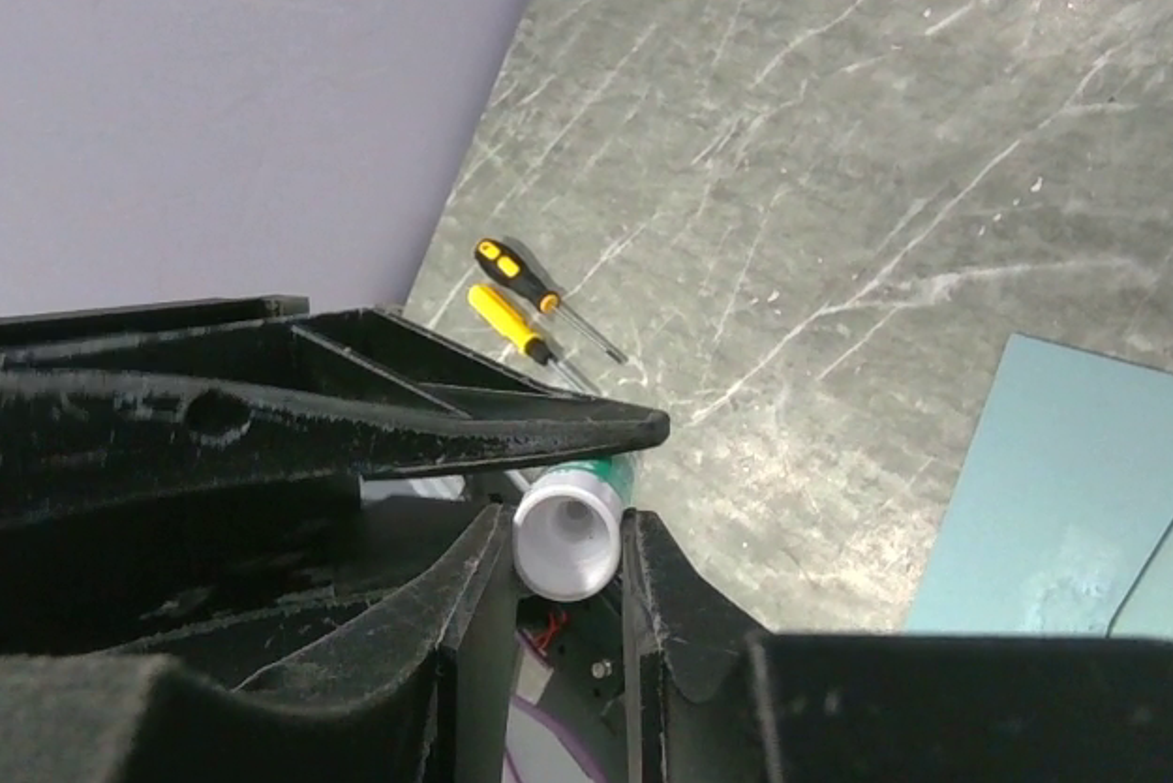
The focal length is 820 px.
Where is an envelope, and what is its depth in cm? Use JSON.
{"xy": [1138, 524], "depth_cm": 35.1}
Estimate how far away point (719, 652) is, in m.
0.08
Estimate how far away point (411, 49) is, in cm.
60.4
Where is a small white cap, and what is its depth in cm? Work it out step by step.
Location: (567, 515)
Edge pixels: (562, 601), (572, 470)
Span in pixels = sqrt((572 - 562)^2 + (601 - 470)^2) = 131 px
True span: about 2.4 cm
Distance = focal length * true span / span in pixels = 820 * 2.4 / 131 = 15.0 cm
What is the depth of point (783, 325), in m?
0.47
